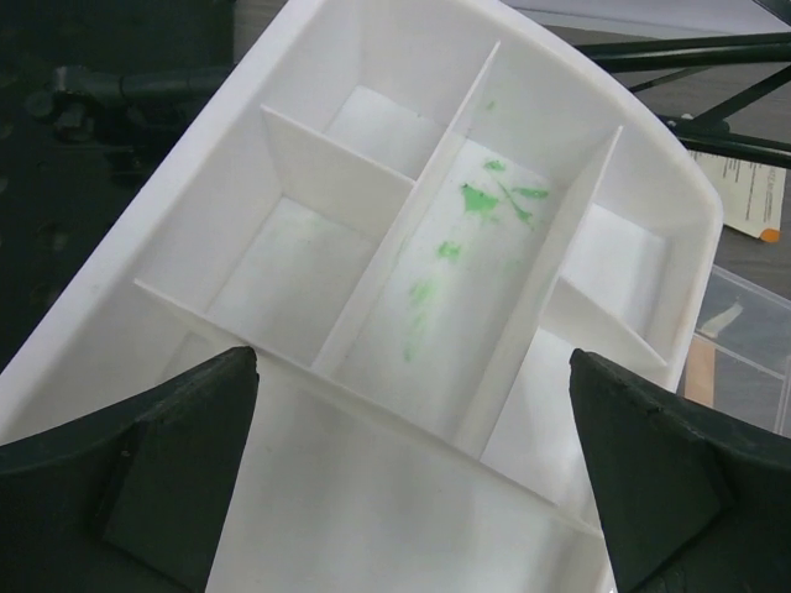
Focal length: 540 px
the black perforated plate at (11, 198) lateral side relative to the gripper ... left
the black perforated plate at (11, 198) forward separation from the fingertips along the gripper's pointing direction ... 21.4 centimeters
